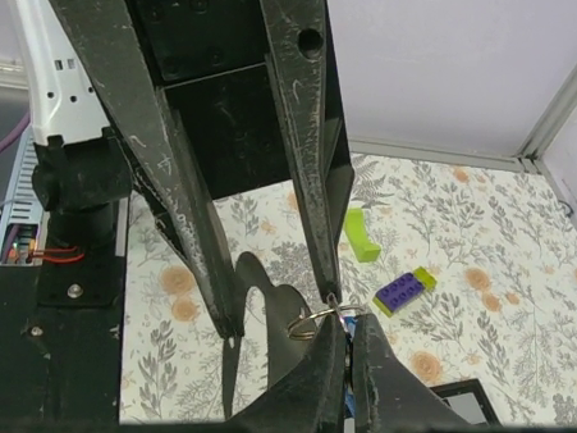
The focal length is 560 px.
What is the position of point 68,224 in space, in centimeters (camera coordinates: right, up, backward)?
(-22.8, -1.0, -60.9)

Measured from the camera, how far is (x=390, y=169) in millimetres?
873

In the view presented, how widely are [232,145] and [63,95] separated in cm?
35.5

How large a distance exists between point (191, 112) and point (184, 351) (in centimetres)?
41.9

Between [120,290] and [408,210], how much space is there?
1.378ft

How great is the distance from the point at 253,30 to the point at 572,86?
3.013 feet

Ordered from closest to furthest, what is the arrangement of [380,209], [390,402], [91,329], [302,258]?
[390,402] < [91,329] < [302,258] < [380,209]

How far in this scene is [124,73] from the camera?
0.571 feet

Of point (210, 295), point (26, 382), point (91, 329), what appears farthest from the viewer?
point (91, 329)

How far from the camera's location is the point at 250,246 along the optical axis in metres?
0.696

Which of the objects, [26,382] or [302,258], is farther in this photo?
[302,258]

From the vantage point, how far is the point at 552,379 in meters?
0.655

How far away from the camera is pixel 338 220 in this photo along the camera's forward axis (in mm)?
196

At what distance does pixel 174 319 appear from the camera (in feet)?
1.974

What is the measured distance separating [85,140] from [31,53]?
0.266ft

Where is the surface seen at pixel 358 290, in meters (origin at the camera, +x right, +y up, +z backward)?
(0.089, -0.093, -0.686)

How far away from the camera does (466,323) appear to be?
27.09 inches

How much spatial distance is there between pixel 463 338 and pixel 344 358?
2.002 ft

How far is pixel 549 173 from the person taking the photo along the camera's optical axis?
0.993m

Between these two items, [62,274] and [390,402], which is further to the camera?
[62,274]

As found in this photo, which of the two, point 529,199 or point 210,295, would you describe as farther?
point 529,199

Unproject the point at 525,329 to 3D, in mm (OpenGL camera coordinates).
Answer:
(318, -152, -704)

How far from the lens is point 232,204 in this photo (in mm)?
739
